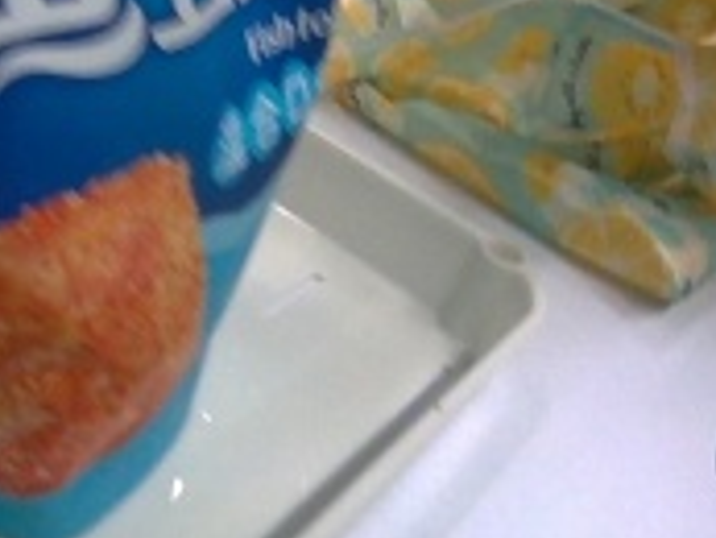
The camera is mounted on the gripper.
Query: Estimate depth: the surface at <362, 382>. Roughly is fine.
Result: I'd estimate 29 centimeters.
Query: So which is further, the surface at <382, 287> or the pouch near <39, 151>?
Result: That's the surface at <382, 287>.
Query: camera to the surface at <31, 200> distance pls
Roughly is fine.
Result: I'd estimate 15 centimeters.
